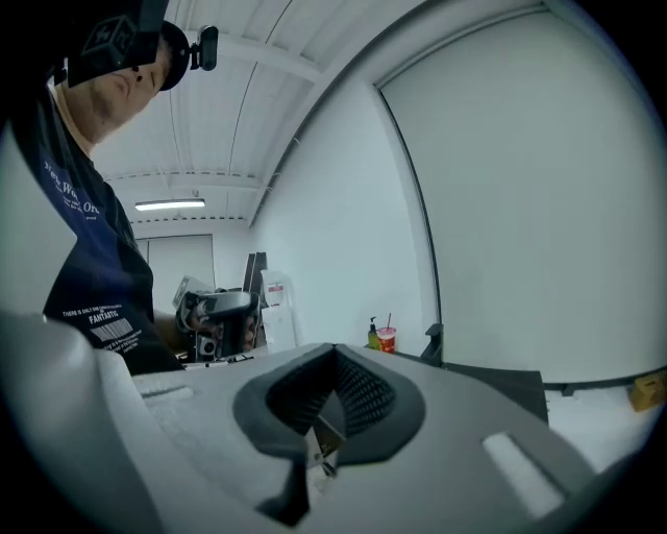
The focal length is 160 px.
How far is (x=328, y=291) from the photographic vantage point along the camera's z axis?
3.924 feet

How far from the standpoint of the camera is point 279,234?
1.98 m

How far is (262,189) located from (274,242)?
905 millimetres

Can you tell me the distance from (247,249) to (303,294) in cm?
284.8

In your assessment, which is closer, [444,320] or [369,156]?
[444,320]

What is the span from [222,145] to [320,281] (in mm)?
1950

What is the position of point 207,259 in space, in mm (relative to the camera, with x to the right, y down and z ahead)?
(-3015, -184, 3096)

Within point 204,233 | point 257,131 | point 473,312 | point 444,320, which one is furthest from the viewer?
point 204,233

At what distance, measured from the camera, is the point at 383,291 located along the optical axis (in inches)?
31.74

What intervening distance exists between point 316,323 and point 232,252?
316.0 cm

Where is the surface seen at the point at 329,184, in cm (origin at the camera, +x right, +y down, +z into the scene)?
(-4.8, -61.5, 108.7)

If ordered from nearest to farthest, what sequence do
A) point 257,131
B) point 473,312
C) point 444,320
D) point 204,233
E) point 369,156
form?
point 473,312 < point 444,320 < point 369,156 < point 257,131 < point 204,233

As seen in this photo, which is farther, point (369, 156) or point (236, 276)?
point (236, 276)

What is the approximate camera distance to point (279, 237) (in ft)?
6.47

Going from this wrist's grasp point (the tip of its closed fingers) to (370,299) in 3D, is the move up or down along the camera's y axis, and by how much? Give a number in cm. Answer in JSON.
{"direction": "down", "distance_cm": 13.5}

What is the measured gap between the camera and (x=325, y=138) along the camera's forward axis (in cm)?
107.7

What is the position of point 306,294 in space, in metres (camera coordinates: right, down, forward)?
(-0.282, 0.266, 1.484)

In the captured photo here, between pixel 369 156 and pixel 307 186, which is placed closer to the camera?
pixel 369 156

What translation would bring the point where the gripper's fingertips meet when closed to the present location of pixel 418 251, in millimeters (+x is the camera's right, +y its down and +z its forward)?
(376, -121, 553)

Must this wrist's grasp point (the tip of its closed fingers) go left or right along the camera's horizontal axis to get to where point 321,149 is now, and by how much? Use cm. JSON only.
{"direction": "left", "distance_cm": 11.6}

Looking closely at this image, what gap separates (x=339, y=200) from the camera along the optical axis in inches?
40.22

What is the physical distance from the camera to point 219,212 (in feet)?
9.52

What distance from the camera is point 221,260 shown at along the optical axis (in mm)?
3219

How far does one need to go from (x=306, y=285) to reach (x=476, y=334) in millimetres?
1310

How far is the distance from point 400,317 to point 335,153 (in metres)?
1.17

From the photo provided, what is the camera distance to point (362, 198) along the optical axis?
2.839 feet

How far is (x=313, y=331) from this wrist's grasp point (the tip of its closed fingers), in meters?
1.49
